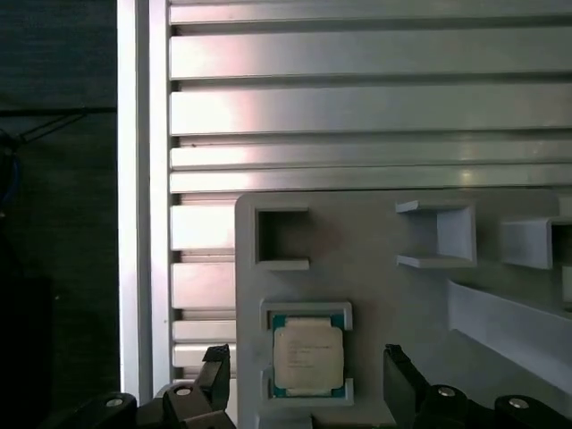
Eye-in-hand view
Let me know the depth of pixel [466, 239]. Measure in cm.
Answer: 19.8
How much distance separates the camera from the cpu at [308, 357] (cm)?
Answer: 21.8
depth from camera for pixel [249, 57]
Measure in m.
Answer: 0.246
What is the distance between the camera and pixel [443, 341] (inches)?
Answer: 9.1
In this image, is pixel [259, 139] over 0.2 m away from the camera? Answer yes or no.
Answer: yes
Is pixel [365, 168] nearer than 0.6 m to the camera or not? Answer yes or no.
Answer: yes
